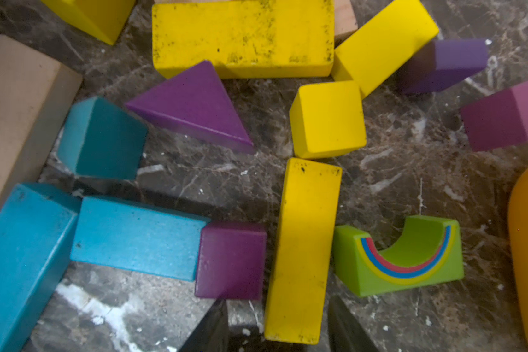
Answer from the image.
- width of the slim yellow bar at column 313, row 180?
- 2.9 cm.
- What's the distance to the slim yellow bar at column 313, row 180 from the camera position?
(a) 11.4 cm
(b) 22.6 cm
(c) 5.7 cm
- a
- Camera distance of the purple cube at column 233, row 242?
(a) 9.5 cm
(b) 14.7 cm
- a
